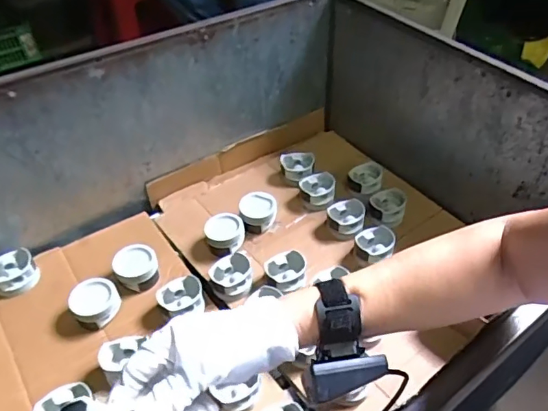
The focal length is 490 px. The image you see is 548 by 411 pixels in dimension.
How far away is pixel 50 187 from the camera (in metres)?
0.918

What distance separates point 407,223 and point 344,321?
0.652m

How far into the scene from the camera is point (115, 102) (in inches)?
35.34

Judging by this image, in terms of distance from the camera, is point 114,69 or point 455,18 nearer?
point 114,69

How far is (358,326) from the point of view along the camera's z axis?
0.396 m

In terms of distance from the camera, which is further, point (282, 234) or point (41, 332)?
point (282, 234)

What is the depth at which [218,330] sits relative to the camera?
0.397 metres

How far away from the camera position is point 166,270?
0.946 m

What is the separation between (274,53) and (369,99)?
0.231 meters

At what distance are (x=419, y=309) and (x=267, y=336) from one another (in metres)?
0.128

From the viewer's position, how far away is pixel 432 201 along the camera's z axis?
1043 mm

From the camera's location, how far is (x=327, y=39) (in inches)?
41.55

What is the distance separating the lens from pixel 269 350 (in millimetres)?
382

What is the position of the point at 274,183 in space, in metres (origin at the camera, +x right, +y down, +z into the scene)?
(0.002, -0.051, 1.139)

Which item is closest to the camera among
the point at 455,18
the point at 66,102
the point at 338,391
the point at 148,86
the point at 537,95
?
the point at 338,391

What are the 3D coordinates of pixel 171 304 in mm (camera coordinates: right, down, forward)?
(-174, 169, 847)

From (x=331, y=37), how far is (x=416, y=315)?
793mm

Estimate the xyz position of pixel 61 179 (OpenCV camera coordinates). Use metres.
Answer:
(-0.384, -0.048, 0.919)

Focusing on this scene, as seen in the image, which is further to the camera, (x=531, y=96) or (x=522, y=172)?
(x=522, y=172)

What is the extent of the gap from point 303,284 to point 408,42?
0.500 meters

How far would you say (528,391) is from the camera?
104.7cm

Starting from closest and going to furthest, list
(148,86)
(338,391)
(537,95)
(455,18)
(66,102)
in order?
(338,391), (537,95), (66,102), (148,86), (455,18)

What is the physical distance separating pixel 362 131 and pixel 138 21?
0.982m
